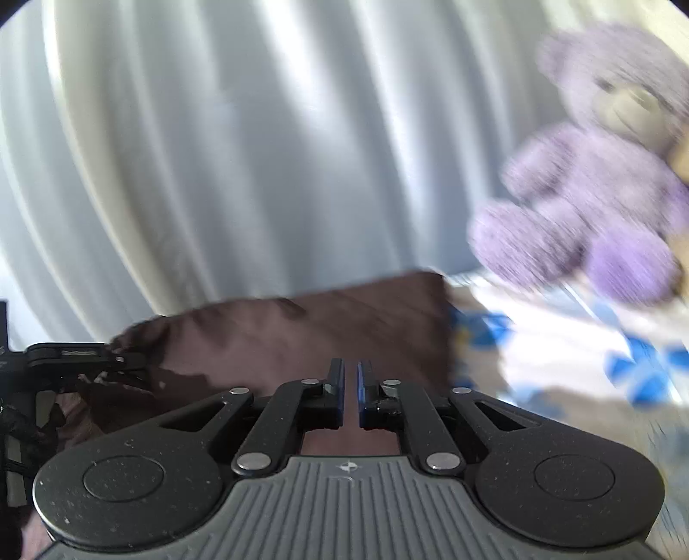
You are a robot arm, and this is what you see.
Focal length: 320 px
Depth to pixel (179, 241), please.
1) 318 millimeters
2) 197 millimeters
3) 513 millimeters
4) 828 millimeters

3

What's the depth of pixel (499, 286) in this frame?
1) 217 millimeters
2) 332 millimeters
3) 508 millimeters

2

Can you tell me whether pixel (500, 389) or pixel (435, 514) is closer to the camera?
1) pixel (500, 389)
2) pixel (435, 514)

2

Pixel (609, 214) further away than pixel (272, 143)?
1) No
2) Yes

1

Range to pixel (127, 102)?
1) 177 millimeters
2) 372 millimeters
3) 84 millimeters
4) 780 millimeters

2

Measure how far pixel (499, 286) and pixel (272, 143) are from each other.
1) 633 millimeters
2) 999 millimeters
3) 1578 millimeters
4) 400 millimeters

4

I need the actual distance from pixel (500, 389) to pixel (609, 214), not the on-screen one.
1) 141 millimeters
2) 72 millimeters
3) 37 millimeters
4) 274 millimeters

4

